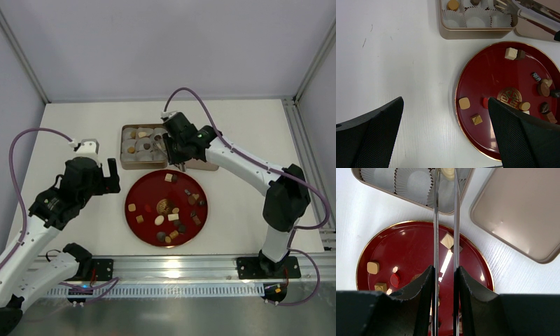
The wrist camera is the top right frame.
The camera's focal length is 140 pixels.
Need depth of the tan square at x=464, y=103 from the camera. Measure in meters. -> 0.34 m
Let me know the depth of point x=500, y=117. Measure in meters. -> 0.12 m
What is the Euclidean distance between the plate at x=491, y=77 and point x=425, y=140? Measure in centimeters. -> 23 cm
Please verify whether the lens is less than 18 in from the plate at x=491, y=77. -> yes
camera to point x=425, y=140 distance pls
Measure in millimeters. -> 335 mm
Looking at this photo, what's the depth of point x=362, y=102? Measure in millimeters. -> 325 mm
